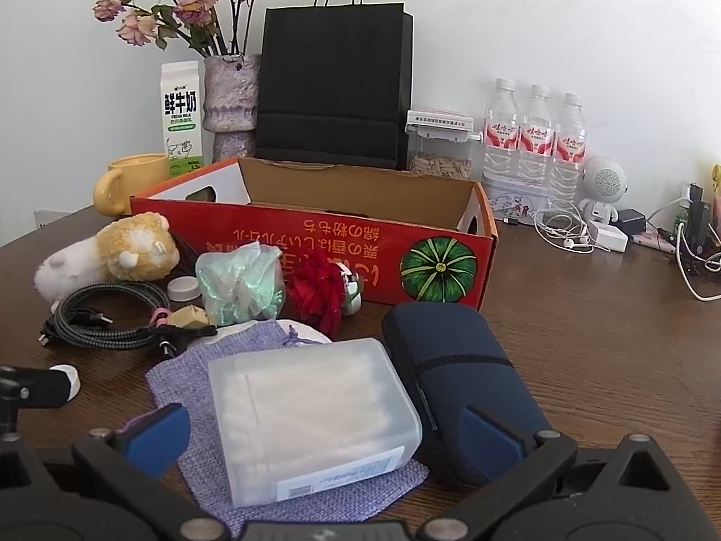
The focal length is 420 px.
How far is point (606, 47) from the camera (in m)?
0.492
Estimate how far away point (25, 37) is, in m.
0.862
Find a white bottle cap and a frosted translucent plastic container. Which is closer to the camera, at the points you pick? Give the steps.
White bottle cap: pixel (184, 287), depth ≈ 32.7 cm
Frosted translucent plastic container: pixel (311, 419), depth ≈ 16.0 cm
Depths: 16.0 < 32.7
Closer: frosted translucent plastic container
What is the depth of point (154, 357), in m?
0.264
